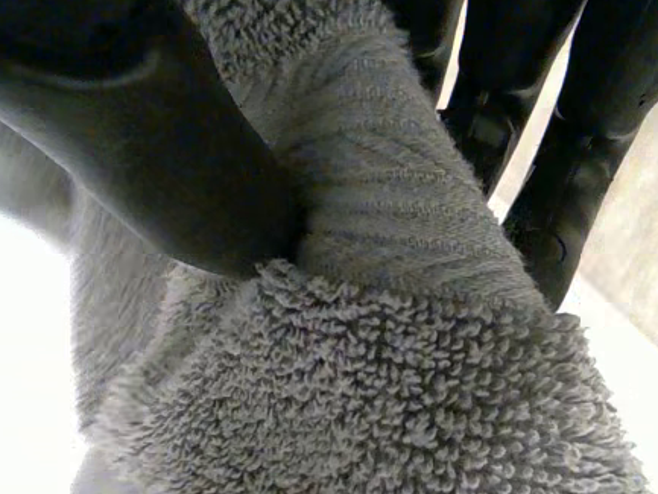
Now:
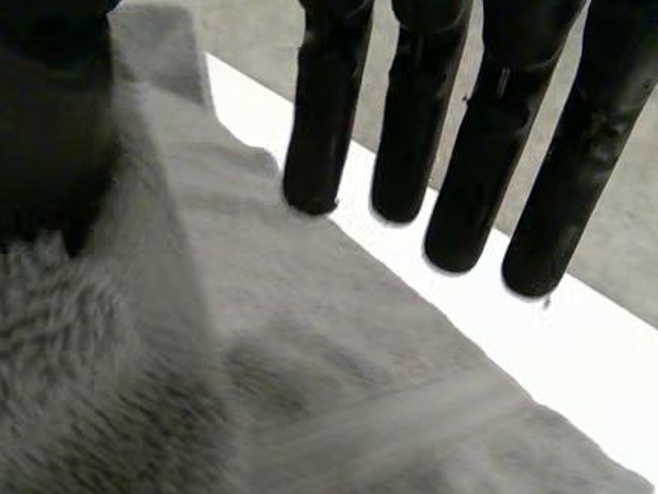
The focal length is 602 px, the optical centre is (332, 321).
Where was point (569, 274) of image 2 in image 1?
out of view
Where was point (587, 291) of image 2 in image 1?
out of view
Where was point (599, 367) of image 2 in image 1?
out of view
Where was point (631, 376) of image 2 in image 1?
out of view
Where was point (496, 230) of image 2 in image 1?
[641, 341]
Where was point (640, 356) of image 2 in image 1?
out of view
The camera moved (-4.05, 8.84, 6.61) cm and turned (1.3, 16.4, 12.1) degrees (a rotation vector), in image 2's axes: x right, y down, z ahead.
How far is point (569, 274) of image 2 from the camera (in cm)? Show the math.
Same point in image 1: out of view, so can't triangulate
Depth by eye ≈ 66.3 cm
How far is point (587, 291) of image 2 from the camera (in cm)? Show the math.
Same point in image 1: out of view, so can't triangulate
Depth by eye ≈ 64.5 cm
